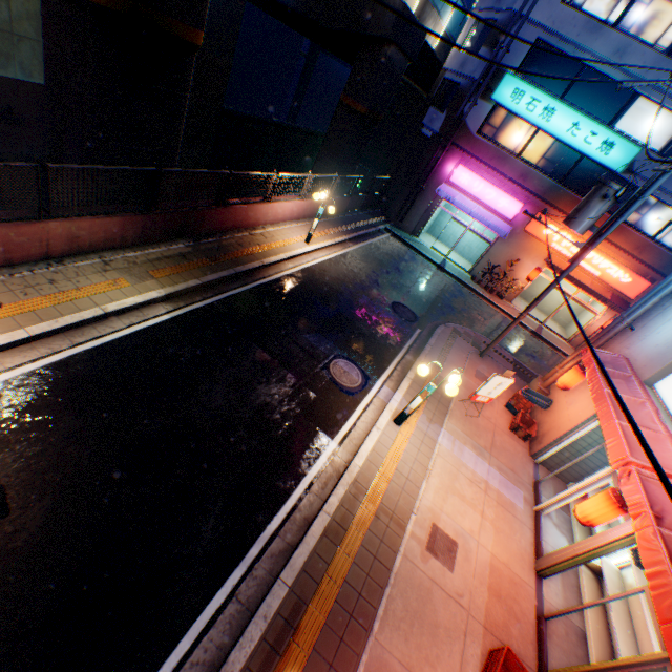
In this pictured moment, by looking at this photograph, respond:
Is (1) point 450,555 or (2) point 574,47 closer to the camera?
(1) point 450,555

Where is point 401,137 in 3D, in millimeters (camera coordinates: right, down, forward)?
(8978, -27222, 45969)

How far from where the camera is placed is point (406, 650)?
5.37 metres

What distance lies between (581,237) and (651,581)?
66.0 ft

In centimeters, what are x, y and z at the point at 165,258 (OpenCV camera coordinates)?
(-491, -222, 966)

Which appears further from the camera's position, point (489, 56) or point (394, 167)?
point (394, 167)

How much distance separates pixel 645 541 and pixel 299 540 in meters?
5.22

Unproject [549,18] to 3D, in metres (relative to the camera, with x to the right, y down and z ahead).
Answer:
(10.39, -15.45, 16.34)

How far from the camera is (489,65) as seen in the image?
1802 cm

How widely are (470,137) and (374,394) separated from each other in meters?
17.8

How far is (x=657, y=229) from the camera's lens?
17.8m

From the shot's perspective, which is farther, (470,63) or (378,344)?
(470,63)

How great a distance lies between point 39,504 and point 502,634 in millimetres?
8098

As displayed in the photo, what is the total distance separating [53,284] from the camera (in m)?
7.34

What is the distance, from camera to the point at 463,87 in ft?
62.4

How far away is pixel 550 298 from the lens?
23.6 m

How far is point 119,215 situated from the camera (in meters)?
8.45

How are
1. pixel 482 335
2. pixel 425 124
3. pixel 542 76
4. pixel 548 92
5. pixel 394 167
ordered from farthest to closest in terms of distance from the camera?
pixel 394 167 → pixel 425 124 → pixel 548 92 → pixel 482 335 → pixel 542 76

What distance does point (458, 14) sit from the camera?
20734 mm

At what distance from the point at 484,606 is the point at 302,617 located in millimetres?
3767

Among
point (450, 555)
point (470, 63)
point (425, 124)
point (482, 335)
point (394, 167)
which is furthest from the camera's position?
point (394, 167)

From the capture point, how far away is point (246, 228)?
43.0 ft

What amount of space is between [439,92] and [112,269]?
22.5m
